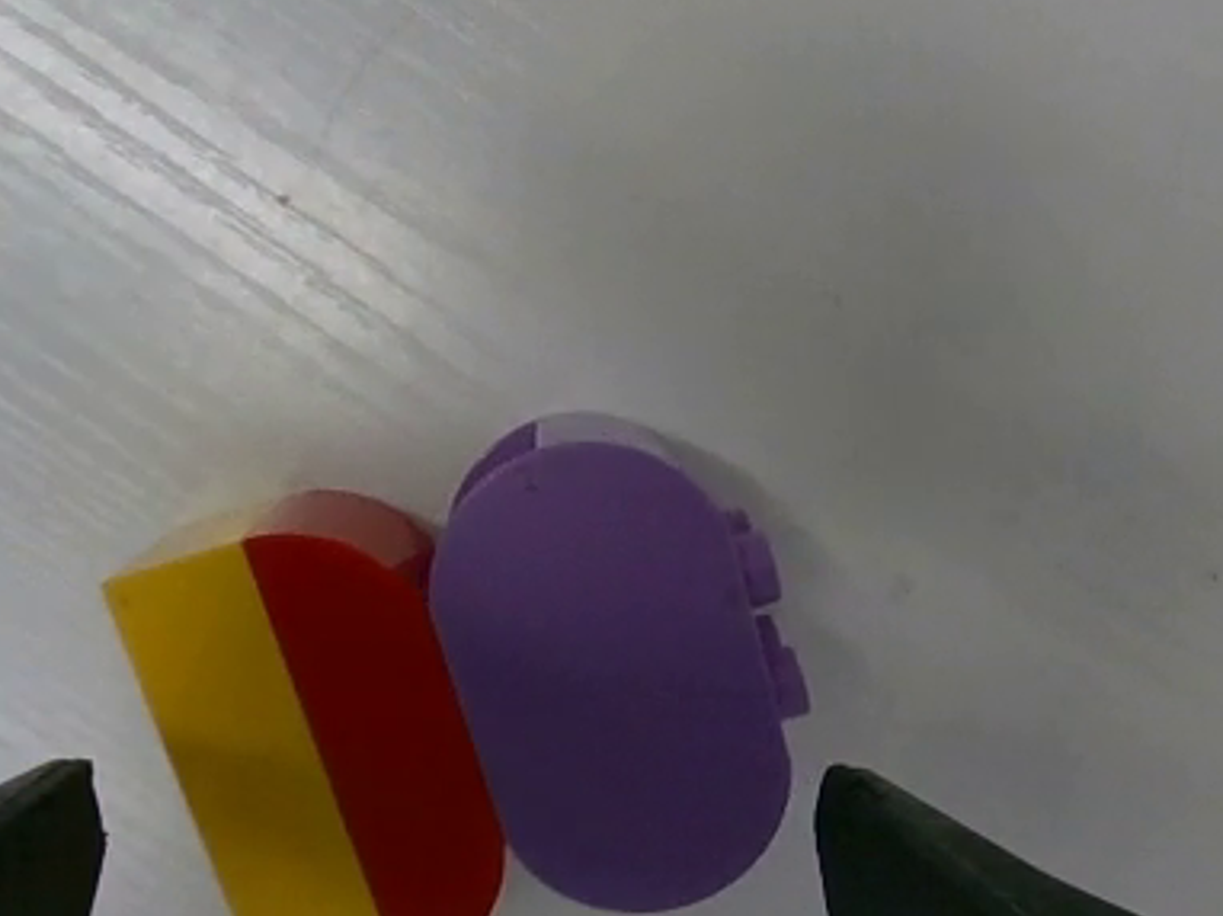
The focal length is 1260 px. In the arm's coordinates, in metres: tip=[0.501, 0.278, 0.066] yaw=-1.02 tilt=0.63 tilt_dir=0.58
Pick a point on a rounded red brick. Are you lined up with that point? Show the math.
Rounded red brick: pixel (385, 722)
Where the gripper would land, going straight down: (458, 761)
Gap right in the picture ≈ -0.009 m
Gap up in the picture ≈ 0.006 m
Picture right, in the arm's axes = (cos(yaw), sin(yaw)) = (cos(-1.02), sin(-1.02)) = (0.523, -0.852)
Picture up, in the arm's axes = (-sin(yaw), cos(yaw)) = (0.852, 0.523)
Move = gap right × picture right + gap up × picture up = -0.009 × (0.523, -0.852) + 0.006 × (0.852, 0.523) = (0.000, 0.011) m
Target = tip + move = (0.501, 0.278) + (0.000, 0.011) = (0.501, 0.289) m
Distance to move = √(0.000² + 0.011²) = 0.011 m
Lined up (within 0.02 m)? 0.011 < 0.02, so yes
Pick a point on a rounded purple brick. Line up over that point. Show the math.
Rounded purple brick: pixel (609, 658)
Where the gripper would land, going straight down: (458, 761)
Gap right in the picture ≈ 0.018 m
Gap up in the picture ≈ 0.015 m
Picture right, in the arm's axes = (cos(yaw), sin(yaw)) = (cos(-1.02), sin(-1.02)) = (0.523, -0.852)
Picture up, in the arm's axes = (-sin(yaw), cos(yaw)) = (0.852, 0.523)
Move = gap right × picture right + gap up × picture up = 0.018 × (0.523, -0.852) + 0.015 × (0.852, 0.523) = (0.022, -0.007) m
Target = tip + move = (0.501, 0.278) + (0.022, -0.007) = (0.523, 0.271) m
Distance to move = √(0.022² + (-0.007)²) = 0.023 m
Lined up to begin with (within 0.02 m)? 0.023 ≥ 0.02, so no
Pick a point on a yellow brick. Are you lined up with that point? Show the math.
Yellow brick: pixel (219, 783)
Where the gripper would land, going straight down: (458, 761)
Gap right in the picture ≈ -0.031 m
Gap up in the picture ≈ -0.003 m
Picture right, in the arm's axes = (cos(yaw), sin(yaw)) = (cos(-1.02), sin(-1.02)) = (0.523, -0.852)
Picture up, in the arm's axes = (-sin(yaw), cos(yaw)) = (0.852, 0.523)
Move = gap right × picture right + gap up × picture up = -0.031 × (0.523, -0.852) + (-0.003) × (0.852, 0.523) = (-0.019, 0.025) m
Target = tip + move = (0.501, 0.278) + (-0.019, 0.025) = (0.482, 0.303) m
Distance to move = √((-0.019)² + 0.025²) = 0.031 m
Lined up (within 0.02 m)? 0.031 ≥ 0.02, so no
